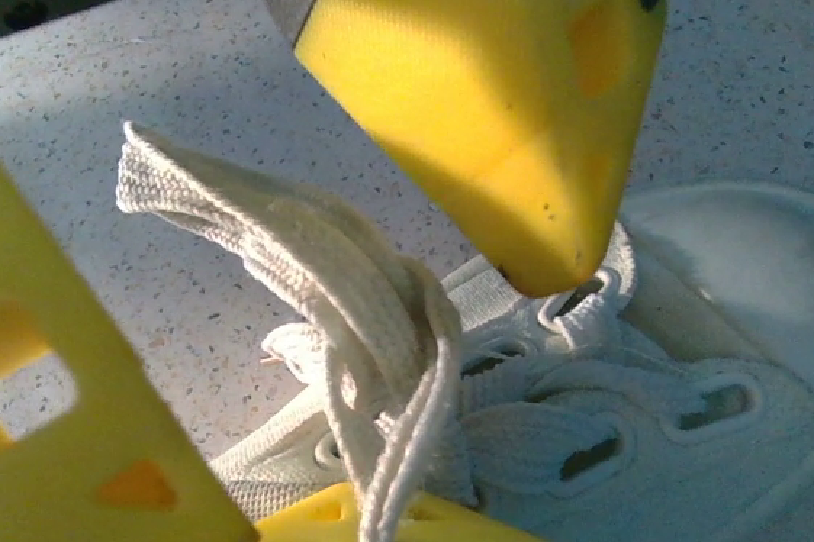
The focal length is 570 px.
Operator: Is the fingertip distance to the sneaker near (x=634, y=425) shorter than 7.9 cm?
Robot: yes
